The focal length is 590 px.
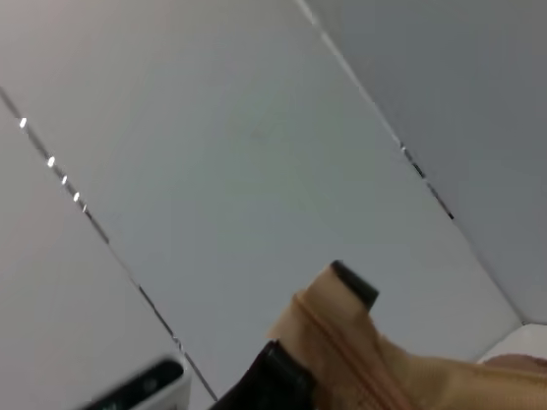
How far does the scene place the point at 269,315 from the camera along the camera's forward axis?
2.690 ft

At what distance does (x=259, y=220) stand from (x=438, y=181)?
0.262 meters

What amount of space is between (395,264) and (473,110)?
25.3cm

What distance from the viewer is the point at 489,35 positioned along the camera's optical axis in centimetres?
62.0

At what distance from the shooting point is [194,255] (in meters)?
0.808

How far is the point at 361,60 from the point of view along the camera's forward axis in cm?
82.5

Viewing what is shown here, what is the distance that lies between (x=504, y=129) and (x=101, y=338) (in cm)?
56.2

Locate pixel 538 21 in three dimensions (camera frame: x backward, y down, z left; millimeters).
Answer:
(-560, -174, -250)

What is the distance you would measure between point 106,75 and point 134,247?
0.233m

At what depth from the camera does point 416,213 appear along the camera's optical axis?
33.73 inches

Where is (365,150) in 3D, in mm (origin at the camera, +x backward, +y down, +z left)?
(-850, -78, -132)

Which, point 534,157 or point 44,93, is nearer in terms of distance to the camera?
point 534,157

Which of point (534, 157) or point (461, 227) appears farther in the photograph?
point (461, 227)

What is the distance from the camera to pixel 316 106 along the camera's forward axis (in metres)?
0.842

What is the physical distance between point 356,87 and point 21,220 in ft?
1.602

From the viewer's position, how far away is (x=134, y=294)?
31.26 inches

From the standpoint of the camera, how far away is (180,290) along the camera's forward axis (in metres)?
0.803

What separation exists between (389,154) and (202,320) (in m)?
0.350

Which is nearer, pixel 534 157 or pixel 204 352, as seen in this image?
pixel 534 157

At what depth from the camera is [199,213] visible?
811 mm

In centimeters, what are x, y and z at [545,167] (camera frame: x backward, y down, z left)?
(-66.7, -4.2, -30.5)
